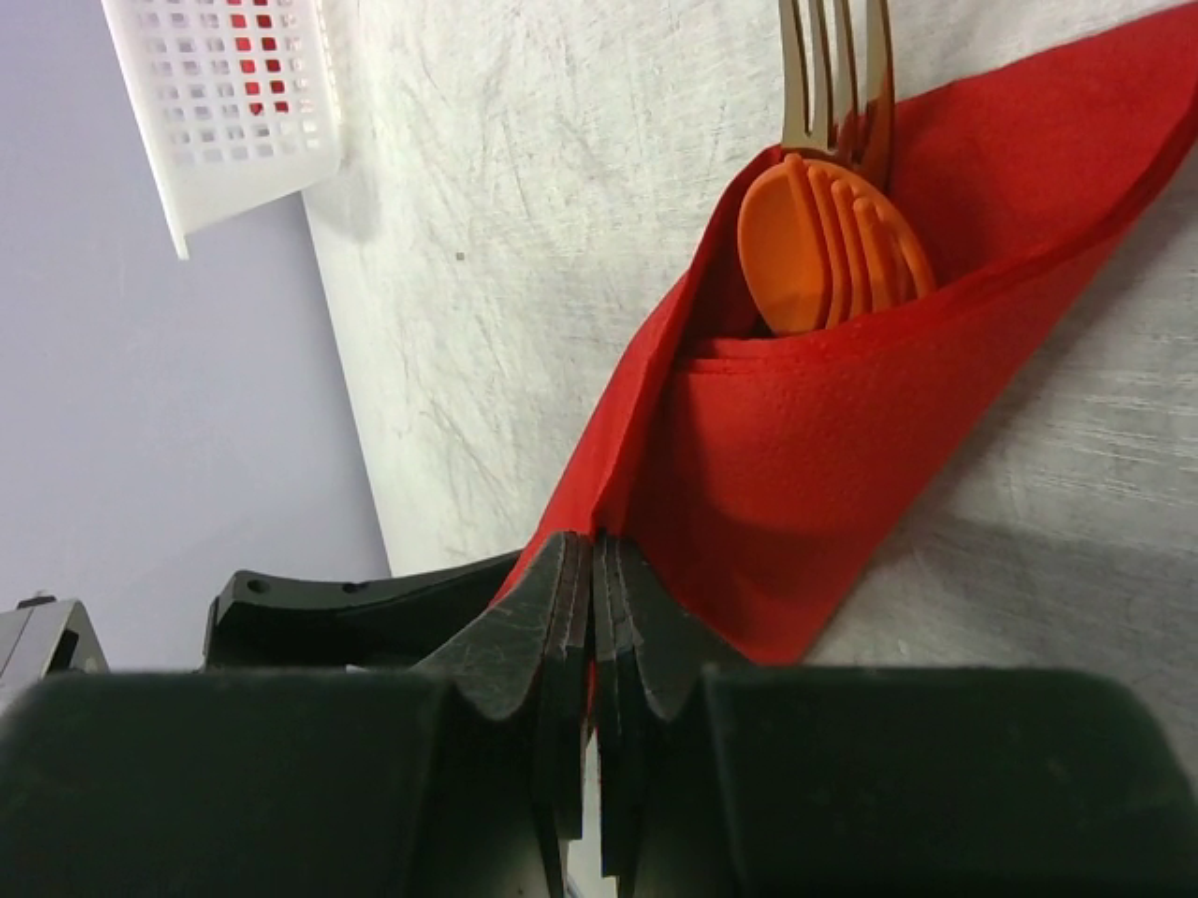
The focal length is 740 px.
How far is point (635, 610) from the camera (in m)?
0.097
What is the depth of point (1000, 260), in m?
0.104
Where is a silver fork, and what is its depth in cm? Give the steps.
Pixel: (830, 126)
Endpoints: (784, 96), (893, 94)
Span in pixels = sqrt((893 - 784)^2 + (96 - 94)^2) = 109 px
Real span: about 1.7 cm
Depth = focal length * real span / span in pixels = 740 * 1.7 / 109 = 11.5 cm
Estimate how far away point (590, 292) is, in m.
0.221
